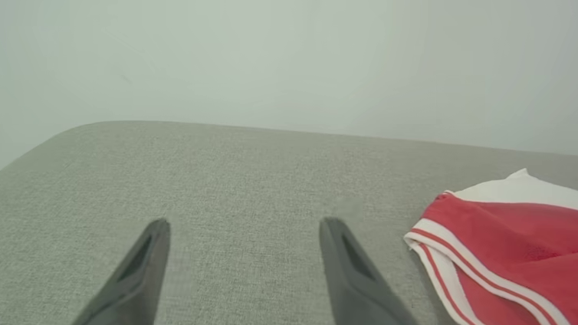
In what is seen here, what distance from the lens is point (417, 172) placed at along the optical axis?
37.9 centimetres

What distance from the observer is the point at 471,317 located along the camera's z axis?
21.0 cm

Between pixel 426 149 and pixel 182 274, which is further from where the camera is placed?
pixel 426 149

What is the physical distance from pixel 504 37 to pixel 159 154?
1.687 feet

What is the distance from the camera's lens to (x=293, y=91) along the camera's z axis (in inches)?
25.01

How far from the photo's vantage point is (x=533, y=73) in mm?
614

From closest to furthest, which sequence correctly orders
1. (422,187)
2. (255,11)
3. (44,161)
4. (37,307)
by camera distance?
(37,307), (422,187), (44,161), (255,11)

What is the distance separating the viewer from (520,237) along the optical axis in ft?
0.86

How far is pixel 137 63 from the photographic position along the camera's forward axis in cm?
62.4

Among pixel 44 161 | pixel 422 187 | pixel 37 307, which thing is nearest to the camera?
pixel 37 307

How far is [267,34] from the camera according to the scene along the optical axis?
603mm

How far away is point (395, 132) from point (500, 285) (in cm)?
43.9

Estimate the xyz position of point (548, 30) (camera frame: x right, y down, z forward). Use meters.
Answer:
(0.360, -0.182, 0.591)

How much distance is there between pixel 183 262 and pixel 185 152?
0.589ft

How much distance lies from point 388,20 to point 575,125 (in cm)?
34.1

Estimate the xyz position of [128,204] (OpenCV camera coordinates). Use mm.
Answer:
(-136, 34, 302)

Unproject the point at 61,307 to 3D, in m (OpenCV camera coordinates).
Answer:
(-0.139, 0.088, 0.203)

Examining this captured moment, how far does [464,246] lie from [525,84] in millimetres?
465

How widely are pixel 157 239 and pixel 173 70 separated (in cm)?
58.3

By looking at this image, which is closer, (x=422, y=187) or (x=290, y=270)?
(x=290, y=270)

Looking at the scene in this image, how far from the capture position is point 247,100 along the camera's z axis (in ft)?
2.11

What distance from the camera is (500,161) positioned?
1.410 ft

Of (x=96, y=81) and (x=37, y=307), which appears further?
(x=96, y=81)
